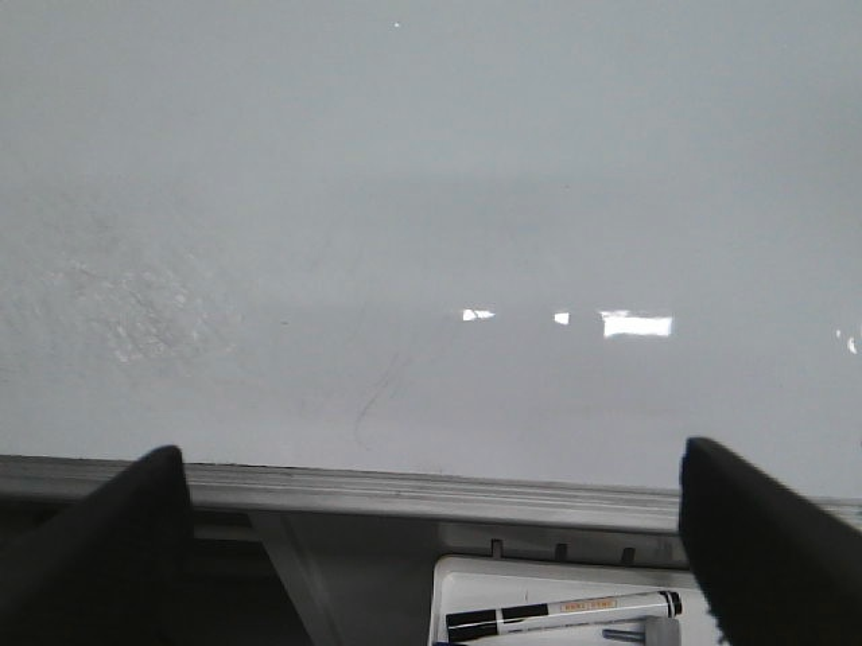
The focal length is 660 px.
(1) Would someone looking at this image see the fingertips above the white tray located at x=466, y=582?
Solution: Yes.
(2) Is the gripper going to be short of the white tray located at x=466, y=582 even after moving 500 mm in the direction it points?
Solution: no
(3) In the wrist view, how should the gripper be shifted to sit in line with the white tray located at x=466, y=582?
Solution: 22 mm right and 236 mm down, then it's aligned.
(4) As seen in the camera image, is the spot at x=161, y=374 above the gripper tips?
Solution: Yes.
